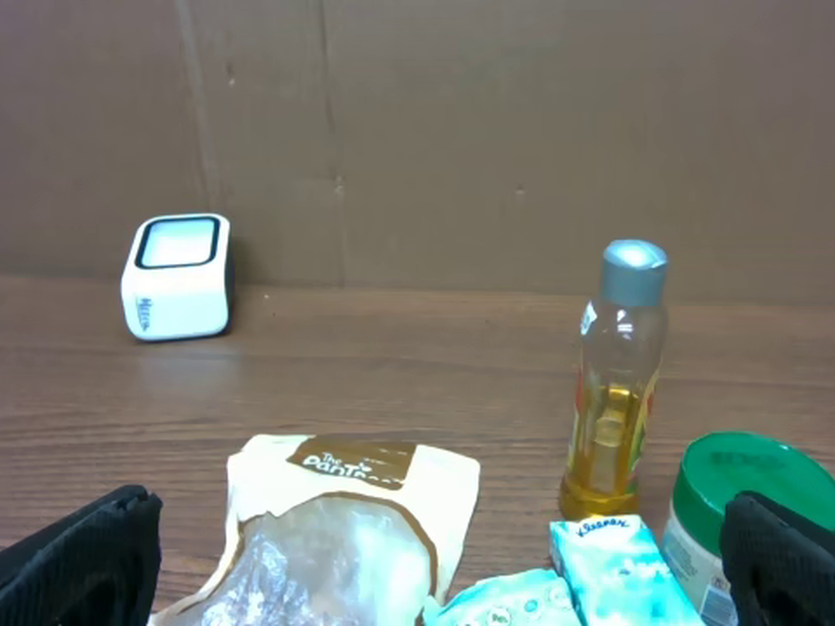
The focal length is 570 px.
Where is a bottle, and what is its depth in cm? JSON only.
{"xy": [625, 312], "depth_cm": 27.6}
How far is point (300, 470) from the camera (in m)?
0.32
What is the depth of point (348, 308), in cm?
59.7
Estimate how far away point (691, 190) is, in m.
0.57
